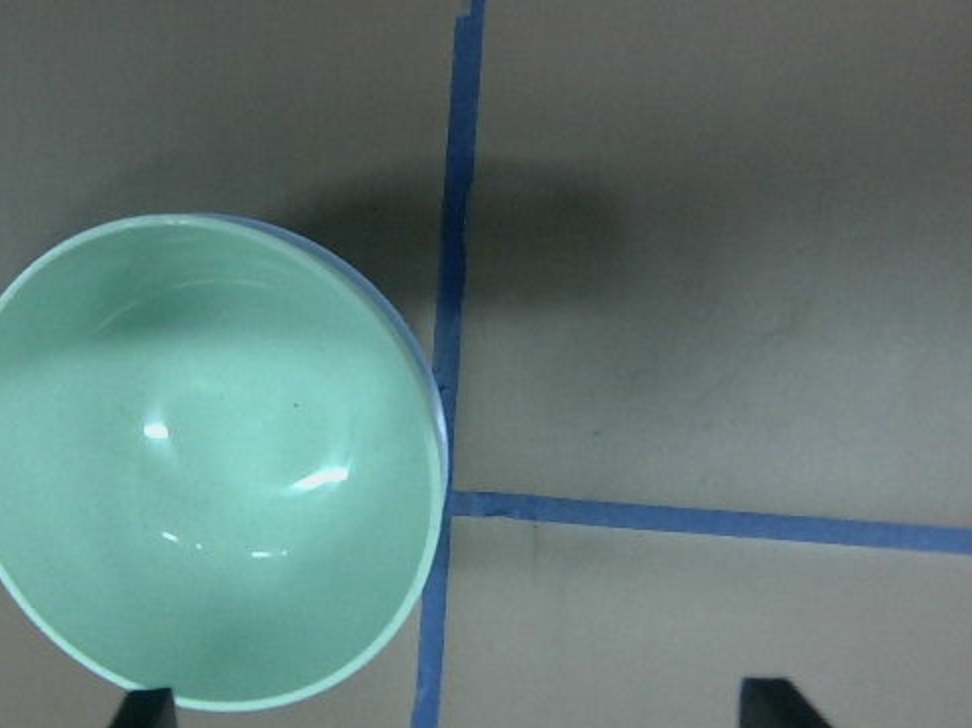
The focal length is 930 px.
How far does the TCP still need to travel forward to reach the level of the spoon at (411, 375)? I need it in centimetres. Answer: Spoon not visible
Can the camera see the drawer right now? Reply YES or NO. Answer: NO
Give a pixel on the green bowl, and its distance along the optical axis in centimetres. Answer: (199, 537), 34.3 cm
